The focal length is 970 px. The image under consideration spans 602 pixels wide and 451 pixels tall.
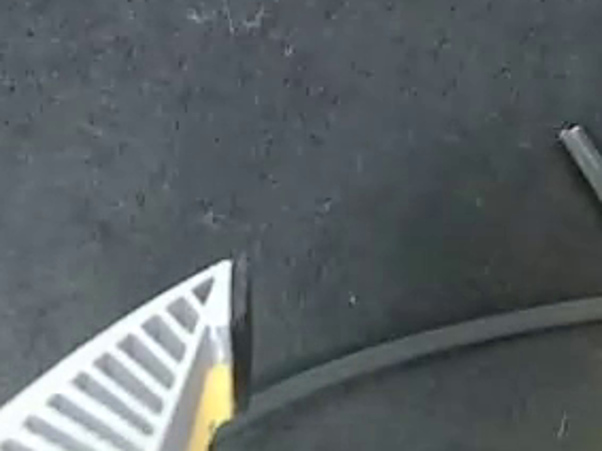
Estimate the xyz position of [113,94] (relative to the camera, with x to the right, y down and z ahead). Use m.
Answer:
(-0.034, -0.024, 0.176)

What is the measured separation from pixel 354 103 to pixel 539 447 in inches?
2.88

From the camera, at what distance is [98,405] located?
0.10m

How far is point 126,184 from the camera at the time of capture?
0.583ft

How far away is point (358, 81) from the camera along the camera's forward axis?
178 millimetres

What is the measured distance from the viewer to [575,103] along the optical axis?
0.18m

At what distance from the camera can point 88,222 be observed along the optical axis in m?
0.18

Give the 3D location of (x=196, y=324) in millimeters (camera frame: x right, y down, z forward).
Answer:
(-13, 12, 119)

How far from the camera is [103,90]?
17.6cm

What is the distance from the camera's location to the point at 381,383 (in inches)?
7.22

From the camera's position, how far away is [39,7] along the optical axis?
174 millimetres

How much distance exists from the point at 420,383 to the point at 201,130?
62mm

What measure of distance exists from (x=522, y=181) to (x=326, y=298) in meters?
0.04

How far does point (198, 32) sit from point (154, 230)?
37 millimetres
